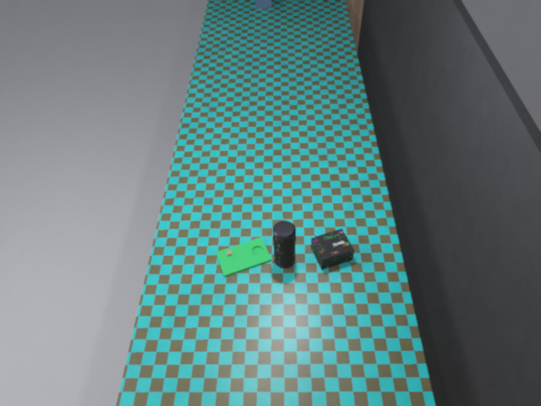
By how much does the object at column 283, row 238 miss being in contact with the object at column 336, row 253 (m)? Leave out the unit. 0.05
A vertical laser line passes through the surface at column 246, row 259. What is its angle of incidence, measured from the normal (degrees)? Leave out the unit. 0
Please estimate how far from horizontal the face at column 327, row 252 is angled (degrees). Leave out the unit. 0
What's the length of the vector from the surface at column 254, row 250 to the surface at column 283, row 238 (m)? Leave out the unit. 0.16
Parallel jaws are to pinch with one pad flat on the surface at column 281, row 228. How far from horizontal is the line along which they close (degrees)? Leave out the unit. 90
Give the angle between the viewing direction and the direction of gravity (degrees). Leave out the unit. 40
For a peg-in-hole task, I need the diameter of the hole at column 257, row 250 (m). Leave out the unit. 0.03
